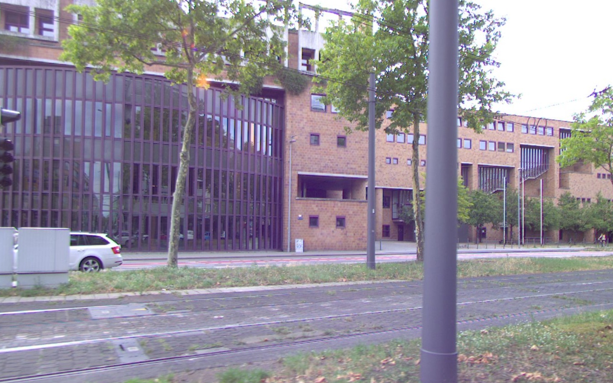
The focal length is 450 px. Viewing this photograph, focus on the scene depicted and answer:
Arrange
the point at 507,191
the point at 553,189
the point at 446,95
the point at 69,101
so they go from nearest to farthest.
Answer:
the point at 446,95 < the point at 69,101 < the point at 507,191 < the point at 553,189

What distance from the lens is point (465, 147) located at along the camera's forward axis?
71937mm

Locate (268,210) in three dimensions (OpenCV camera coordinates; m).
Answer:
(-3.10, 1.47, 36.38)

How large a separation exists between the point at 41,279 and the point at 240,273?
17.1ft

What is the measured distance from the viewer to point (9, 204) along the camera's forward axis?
2878 centimetres

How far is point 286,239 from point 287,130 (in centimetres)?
856

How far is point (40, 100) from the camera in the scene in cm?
2931

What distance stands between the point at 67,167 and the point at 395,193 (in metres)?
52.0

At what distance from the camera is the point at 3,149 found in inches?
396

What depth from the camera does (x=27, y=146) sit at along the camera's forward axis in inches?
1140

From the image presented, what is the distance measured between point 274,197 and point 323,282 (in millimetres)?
24129

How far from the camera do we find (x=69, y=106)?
29.4 metres

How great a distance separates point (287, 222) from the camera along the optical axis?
36186mm

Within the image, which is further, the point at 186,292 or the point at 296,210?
the point at 296,210

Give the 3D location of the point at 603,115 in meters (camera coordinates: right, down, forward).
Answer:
(18.82, -4.62, 28.40)

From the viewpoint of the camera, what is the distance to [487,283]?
13.0 meters

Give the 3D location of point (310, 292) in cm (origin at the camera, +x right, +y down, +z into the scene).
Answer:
(9, 239, 1086)

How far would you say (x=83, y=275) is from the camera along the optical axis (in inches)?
477

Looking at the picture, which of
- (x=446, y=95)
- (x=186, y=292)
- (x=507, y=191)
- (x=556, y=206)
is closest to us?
(x=446, y=95)

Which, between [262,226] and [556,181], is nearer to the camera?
[262,226]

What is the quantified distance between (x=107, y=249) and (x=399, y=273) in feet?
33.1

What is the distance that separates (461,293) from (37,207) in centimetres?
2765
